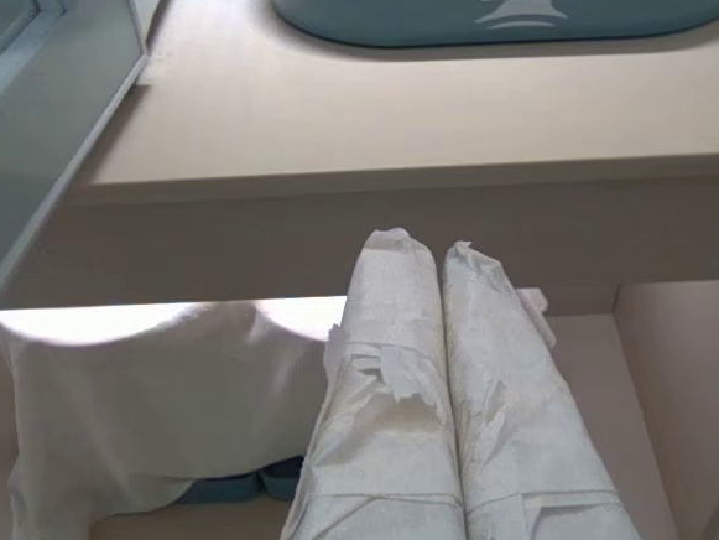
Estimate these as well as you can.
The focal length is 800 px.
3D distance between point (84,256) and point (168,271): 0.050 metres
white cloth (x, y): (141,411)
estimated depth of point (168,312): 0.717 metres
